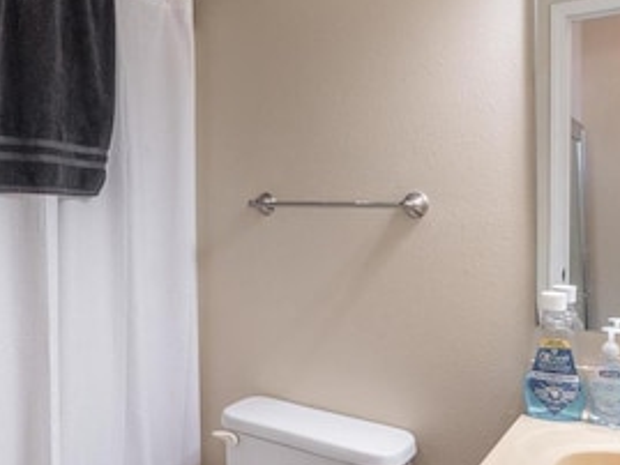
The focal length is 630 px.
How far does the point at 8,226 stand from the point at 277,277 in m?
0.73

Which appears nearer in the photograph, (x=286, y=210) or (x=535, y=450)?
(x=535, y=450)

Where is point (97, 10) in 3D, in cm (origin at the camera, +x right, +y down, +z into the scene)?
(-55, -57, 157)

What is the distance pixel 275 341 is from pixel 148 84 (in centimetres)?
83

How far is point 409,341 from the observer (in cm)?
158

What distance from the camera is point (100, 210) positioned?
1.67 meters

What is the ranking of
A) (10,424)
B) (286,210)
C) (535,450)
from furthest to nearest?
1. (286,210)
2. (10,424)
3. (535,450)

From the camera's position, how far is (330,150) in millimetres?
1692

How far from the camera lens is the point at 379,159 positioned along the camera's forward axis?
1619mm

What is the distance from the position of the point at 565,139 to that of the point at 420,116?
325mm

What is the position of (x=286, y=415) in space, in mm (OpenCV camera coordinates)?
(-69, 476, 1643)

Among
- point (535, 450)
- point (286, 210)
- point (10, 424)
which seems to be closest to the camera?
point (535, 450)

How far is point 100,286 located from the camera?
66.2 inches

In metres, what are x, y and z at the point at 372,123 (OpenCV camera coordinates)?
(0.15, -0.28, 1.63)

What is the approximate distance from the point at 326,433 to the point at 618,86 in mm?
999

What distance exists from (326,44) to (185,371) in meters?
1.03

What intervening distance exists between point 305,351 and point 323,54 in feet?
2.64

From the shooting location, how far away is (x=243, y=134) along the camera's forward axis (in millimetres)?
1834

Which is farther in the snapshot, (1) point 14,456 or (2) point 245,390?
(2) point 245,390

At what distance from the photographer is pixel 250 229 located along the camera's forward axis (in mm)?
1834

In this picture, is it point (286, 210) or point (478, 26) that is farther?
point (286, 210)

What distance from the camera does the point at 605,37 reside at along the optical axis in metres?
1.38

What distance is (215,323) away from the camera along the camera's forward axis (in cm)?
191
